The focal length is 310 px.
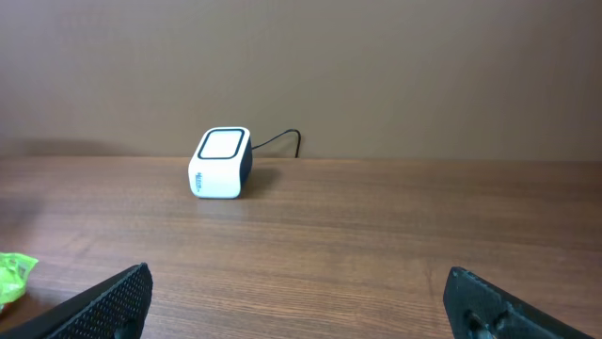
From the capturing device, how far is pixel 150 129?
2.239 ft

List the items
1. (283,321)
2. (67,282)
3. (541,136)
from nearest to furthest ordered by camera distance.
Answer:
1. (283,321)
2. (67,282)
3. (541,136)

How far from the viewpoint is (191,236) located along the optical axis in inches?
16.62

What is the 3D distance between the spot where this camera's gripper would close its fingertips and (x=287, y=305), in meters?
0.24

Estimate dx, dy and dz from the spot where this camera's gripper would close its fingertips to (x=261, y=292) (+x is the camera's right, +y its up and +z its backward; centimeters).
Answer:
(-4.0, -9.8, -23.2)

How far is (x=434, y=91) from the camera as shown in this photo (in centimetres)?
53.9

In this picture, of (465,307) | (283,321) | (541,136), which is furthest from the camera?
(541,136)

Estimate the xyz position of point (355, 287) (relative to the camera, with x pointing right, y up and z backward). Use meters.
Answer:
(0.061, -0.126, -0.323)

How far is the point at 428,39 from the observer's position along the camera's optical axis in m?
0.50

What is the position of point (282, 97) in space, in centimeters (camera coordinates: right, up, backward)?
(-3.0, 13.8, -59.4)

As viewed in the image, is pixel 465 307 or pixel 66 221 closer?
pixel 465 307

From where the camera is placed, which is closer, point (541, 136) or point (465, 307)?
point (465, 307)

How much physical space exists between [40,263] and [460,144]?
685 millimetres

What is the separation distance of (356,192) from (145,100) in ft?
1.60

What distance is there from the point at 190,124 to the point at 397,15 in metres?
0.45

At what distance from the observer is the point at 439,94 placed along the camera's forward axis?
1.771 ft

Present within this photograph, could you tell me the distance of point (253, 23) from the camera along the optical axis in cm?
54.2

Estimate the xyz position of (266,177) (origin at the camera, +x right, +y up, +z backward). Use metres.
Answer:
(-0.058, -0.017, -0.568)

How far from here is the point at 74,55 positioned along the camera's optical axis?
0.63 meters

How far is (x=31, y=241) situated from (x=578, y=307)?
2.187 feet

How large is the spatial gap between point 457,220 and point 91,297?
0.44 meters

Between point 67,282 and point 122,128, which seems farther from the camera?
point 122,128

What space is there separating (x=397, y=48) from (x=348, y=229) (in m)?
0.32

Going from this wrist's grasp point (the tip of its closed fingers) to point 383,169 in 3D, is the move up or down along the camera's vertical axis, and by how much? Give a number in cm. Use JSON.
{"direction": "up", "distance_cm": 3.2}

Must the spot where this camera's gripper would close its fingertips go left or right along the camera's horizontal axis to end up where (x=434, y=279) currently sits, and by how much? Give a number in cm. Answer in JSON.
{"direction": "right", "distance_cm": 14.7}

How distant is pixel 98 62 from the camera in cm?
63.2

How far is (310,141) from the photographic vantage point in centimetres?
62.4
